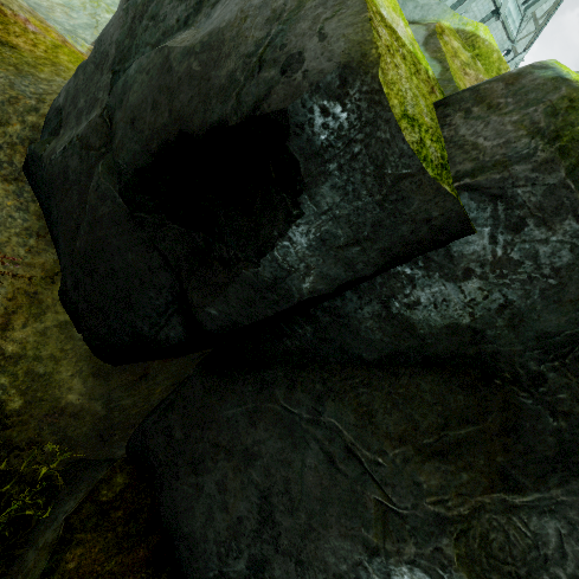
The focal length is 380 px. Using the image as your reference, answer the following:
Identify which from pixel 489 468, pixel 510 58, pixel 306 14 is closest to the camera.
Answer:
pixel 306 14

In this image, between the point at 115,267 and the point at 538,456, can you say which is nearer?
the point at 538,456

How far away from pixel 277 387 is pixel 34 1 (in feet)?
50.9

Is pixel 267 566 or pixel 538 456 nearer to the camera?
pixel 538 456

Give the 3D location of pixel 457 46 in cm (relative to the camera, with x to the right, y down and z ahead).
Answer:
(210, -303, 443)

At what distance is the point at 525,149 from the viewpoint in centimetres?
182

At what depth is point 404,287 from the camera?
241cm

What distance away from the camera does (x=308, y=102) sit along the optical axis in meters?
1.74

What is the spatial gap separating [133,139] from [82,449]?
3.54 metres

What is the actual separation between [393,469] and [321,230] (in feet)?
5.07

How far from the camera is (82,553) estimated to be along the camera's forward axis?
10.8 feet

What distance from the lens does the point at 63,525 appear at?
3.29m

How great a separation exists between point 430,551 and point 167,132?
9.91 ft

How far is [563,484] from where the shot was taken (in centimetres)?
197

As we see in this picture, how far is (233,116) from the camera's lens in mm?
2032

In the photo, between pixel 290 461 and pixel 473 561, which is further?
pixel 290 461

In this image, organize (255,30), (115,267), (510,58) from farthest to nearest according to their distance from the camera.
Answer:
(510,58)
(115,267)
(255,30)

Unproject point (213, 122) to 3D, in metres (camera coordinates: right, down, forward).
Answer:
(-0.44, -0.98, 2.14)

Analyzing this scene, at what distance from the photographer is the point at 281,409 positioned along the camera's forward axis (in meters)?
3.10

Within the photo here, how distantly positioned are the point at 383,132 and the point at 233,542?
3.30 meters

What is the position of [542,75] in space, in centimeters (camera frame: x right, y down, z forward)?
(142, -120, 200)

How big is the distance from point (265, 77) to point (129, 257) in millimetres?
2207

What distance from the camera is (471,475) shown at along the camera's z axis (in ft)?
7.35
